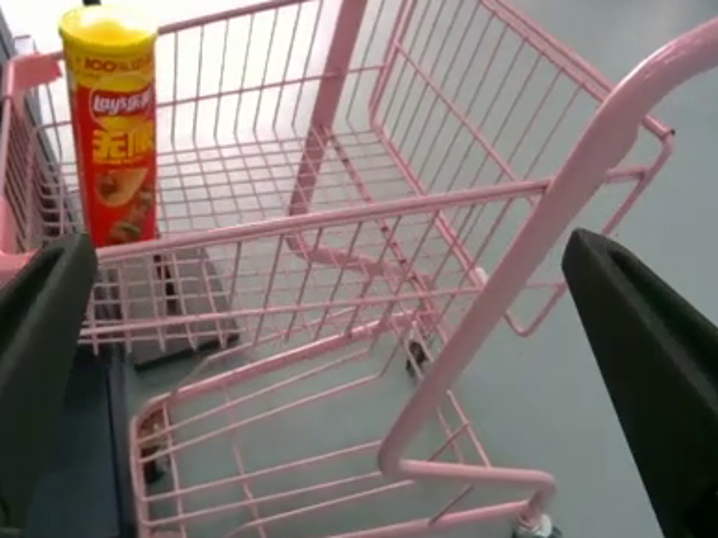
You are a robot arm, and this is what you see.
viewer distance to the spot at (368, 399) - 1.125 m
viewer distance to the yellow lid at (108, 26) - 0.412 m
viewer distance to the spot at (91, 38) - 0.398 m
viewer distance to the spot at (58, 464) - 0.870 m
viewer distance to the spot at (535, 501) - 0.937 m
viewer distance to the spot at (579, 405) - 1.191 m
